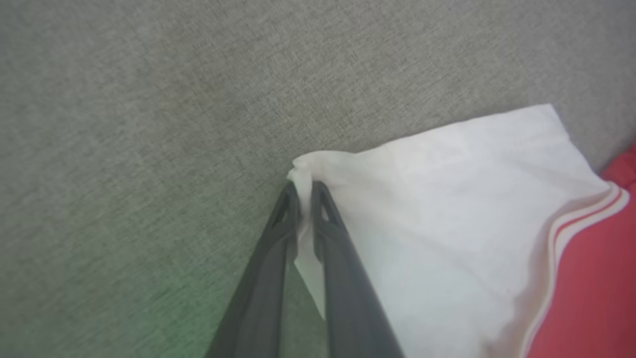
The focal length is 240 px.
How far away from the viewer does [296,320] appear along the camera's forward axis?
9.6cm

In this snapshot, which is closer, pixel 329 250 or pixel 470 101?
pixel 329 250

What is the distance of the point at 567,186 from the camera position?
11.8 centimetres

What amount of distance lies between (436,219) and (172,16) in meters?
0.131

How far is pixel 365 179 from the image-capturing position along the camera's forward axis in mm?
99

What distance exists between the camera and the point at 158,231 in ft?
0.284

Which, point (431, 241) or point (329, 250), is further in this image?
point (431, 241)

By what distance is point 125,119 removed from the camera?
0.277 feet

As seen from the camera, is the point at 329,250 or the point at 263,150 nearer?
the point at 329,250

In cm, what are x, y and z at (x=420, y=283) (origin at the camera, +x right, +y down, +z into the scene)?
(4.3, 4.8, 10.3)

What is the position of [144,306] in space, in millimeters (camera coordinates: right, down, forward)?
(-64, 50, 86)

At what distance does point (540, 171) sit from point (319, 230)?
0.378ft

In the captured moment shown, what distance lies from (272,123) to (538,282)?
144 millimetres

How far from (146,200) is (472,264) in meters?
0.136

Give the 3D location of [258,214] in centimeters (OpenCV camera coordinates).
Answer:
(-2.3, 1.7, 9.3)

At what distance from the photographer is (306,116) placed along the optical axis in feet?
0.312

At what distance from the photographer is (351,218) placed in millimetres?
98

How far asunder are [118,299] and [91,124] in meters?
0.064

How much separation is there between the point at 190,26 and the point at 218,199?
2.54 inches

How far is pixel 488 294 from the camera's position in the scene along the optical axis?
0.357 ft

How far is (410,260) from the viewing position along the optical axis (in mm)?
103
